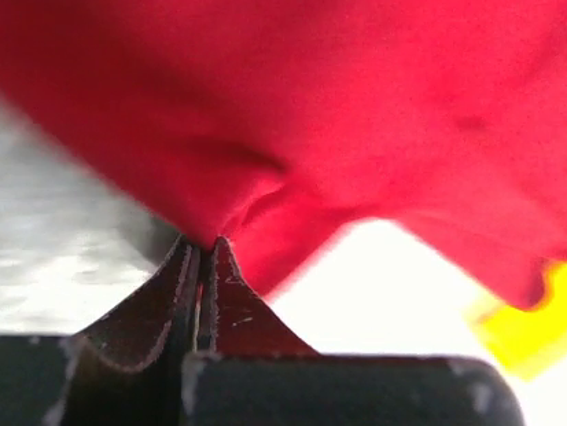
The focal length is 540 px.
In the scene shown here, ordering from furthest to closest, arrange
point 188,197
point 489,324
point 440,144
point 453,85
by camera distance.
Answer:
point 489,324 → point 440,144 → point 453,85 → point 188,197

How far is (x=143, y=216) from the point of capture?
191mm

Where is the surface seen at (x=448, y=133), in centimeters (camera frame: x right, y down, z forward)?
(7.3, -3.5, 24.5)

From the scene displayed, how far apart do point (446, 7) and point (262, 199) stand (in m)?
0.09

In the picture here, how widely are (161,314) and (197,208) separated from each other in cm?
8.2

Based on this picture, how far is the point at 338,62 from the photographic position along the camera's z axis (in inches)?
6.85

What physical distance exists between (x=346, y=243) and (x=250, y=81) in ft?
0.50

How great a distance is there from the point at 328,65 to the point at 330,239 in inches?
3.56

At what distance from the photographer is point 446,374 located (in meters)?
0.03

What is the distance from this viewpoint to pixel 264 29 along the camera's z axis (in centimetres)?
15.2

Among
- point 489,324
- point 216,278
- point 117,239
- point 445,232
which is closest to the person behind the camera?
point 216,278

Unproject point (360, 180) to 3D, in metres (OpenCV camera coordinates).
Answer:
(0.031, -0.013, 0.225)

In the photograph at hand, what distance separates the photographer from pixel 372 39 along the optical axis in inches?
6.96

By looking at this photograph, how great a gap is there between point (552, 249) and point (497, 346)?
188 mm

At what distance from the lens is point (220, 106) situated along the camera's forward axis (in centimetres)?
16.2

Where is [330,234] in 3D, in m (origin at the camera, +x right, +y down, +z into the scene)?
(0.020, 0.009, 0.238)

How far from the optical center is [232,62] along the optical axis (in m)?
0.15

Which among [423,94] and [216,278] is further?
[423,94]

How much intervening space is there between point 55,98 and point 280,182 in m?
0.09

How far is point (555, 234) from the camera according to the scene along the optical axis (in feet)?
1.50

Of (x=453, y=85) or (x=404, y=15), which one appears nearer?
(x=404, y=15)

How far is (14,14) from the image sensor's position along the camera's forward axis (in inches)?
4.48
